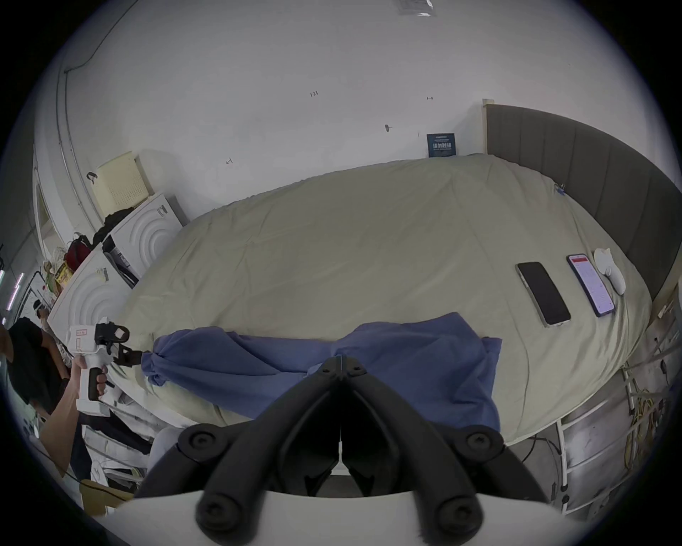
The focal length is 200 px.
Is the spot at pixel (274, 209) further away from the camera than the spot at pixel (411, 129)?
(1) Yes
(2) No
2
what is distance of the spot at pixel (366, 242) to the camera
(1) 281.4 centimeters
(2) 83.1 centimeters
(3) 152.9 centimeters
(4) 45.1 centimeters
4
Which is nearer to us in this shot, the spot at pixel (378, 187) or the spot at pixel (481, 233)?
(1) the spot at pixel (481, 233)
(2) the spot at pixel (378, 187)
1
Which lies at the greater depth: the spot at pixel (237, 247) or the spot at pixel (355, 280)?
(1) the spot at pixel (237, 247)
(2) the spot at pixel (355, 280)
1
What is the true 3D distance from the spot at pixel (366, 242) to the spot at pixel (378, 187)?
(1) 15.8 centimeters
(2) 34.2 centimeters
(3) 10.7 centimeters
(4) 23.2 centimeters
2
Give an estimate of the distance between the spot at pixel (274, 209) and the spot at pixel (355, 280).
(1) 8.1 centimeters
(2) 15.5 centimeters
(3) 29.5 centimeters
(4) 56.2 centimeters
4
